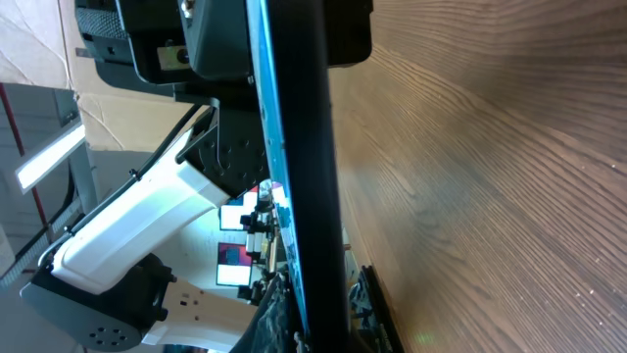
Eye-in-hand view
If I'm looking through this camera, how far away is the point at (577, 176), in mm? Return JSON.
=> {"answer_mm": 237}
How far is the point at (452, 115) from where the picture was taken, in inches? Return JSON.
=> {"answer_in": 15.5}
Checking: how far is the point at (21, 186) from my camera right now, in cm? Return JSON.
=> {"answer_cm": 234.1}
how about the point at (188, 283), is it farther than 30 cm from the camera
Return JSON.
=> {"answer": true}
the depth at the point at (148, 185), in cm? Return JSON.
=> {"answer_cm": 25.3}
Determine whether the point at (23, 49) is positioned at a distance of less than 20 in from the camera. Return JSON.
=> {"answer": false}
